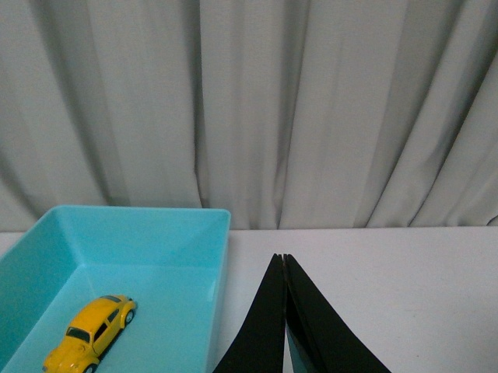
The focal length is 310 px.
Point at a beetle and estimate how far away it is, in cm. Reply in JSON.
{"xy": [90, 343], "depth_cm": 31.4}
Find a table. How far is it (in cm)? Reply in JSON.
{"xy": [405, 288], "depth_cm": 43.5}
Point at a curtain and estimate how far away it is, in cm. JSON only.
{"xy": [249, 109], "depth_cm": 40.6}
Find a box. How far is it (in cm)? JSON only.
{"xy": [222, 257], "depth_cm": 32.7}
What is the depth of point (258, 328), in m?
0.07
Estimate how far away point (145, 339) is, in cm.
36.2
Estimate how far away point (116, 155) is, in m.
0.46
